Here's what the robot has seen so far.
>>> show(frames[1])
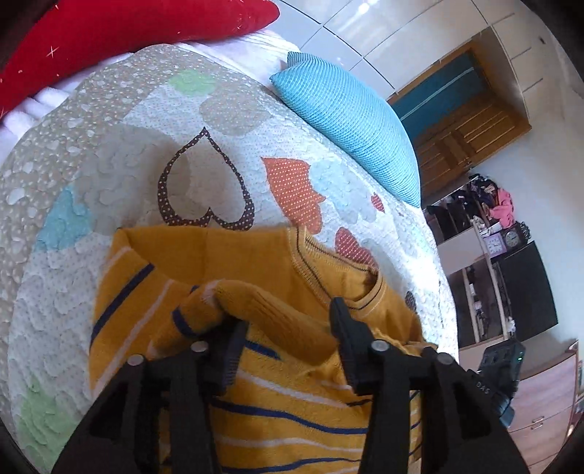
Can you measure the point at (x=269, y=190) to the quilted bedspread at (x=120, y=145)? The Euclidean distance from the point at (x=269, y=190) to the quilted bedspread at (x=120, y=145) measures 16.9 cm.
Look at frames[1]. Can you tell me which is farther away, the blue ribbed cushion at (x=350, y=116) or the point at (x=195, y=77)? Given the blue ribbed cushion at (x=350, y=116) and the point at (x=195, y=77), the farther one from the lens is the blue ribbed cushion at (x=350, y=116).
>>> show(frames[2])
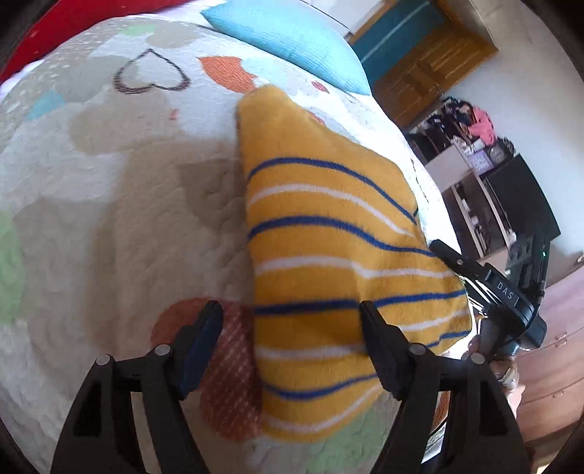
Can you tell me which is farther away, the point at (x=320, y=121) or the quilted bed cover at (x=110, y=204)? In this photo, of the point at (x=320, y=121) and the quilted bed cover at (x=110, y=204), the more distant one is the point at (x=320, y=121).
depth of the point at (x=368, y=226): From the lens, the point at (x=368, y=226) is about 12.0 cm away.
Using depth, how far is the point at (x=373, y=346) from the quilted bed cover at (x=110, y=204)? The point at (x=373, y=346) and the quilted bed cover at (x=110, y=204) are 16.7 cm apart.
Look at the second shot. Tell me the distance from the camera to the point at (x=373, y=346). The point at (x=373, y=346) lies at roughly 8.5 cm from the camera.
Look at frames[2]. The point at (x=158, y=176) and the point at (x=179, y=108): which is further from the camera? Of the two, the point at (x=158, y=176) and the point at (x=179, y=108), the farther is the point at (x=179, y=108).
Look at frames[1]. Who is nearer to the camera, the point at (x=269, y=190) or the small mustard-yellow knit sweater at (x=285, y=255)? When the point at (x=269, y=190) and the small mustard-yellow knit sweater at (x=285, y=255) are compared by distance to the camera, the closer is the small mustard-yellow knit sweater at (x=285, y=255).
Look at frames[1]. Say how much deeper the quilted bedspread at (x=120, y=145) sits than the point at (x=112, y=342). Relative to the camera, the quilted bedspread at (x=120, y=145) is deeper than the point at (x=112, y=342) by 5.9 cm.
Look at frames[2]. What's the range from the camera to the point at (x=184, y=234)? The depth at the point at (x=184, y=234) is 12.9 cm.
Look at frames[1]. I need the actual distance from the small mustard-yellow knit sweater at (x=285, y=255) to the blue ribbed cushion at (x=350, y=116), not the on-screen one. A straight line from the small mustard-yellow knit sweater at (x=285, y=255) to the blue ribbed cushion at (x=350, y=116) would be 29.1 cm long.
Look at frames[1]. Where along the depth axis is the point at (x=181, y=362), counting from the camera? The camera is separated from the point at (x=181, y=362) by 6.3 cm.
